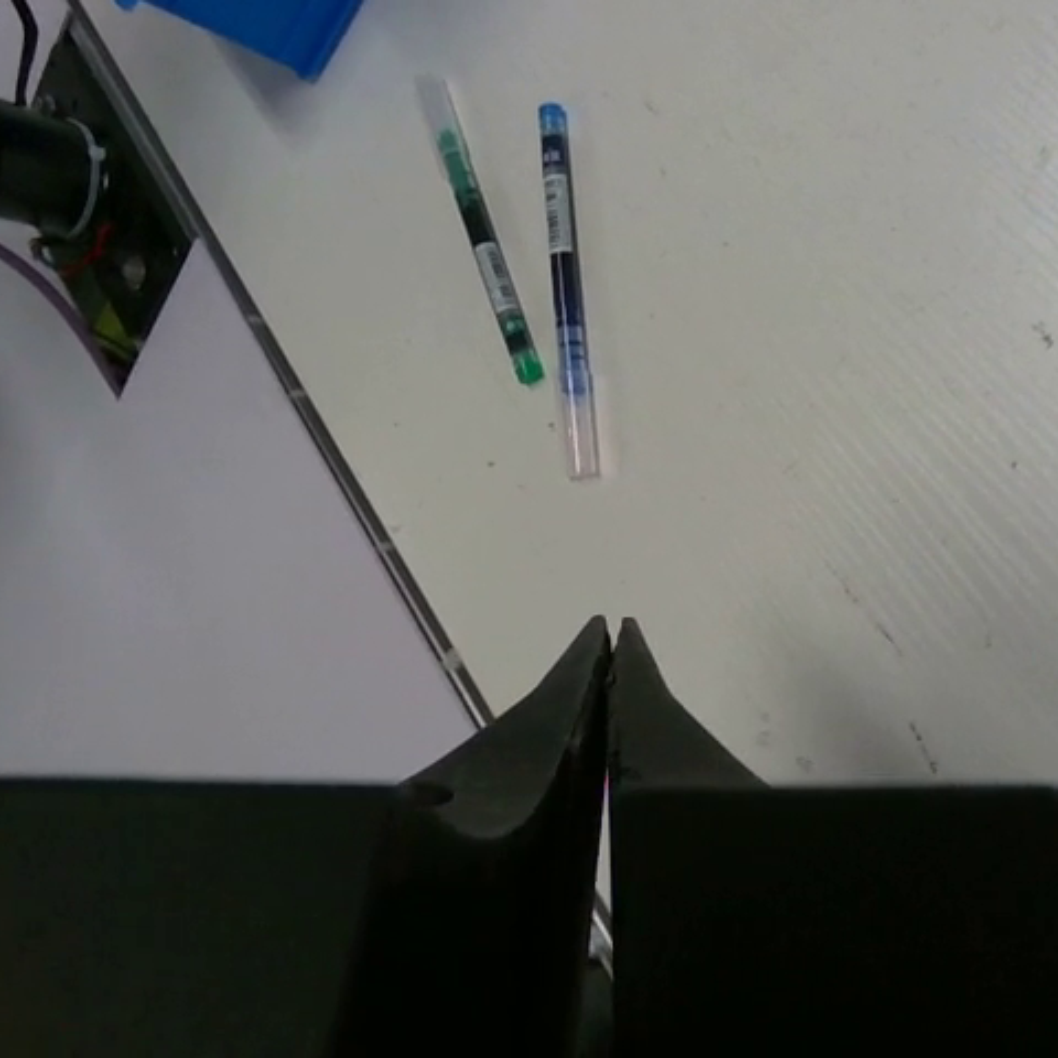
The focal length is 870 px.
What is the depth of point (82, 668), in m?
0.55
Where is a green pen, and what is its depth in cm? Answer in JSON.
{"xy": [450, 142], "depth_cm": 35.4}
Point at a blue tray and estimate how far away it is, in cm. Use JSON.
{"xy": [298, 34], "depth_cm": 38.4}
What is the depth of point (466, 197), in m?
0.35
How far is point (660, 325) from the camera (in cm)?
30.8
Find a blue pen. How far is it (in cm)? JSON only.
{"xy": [576, 384], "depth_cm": 32.2}
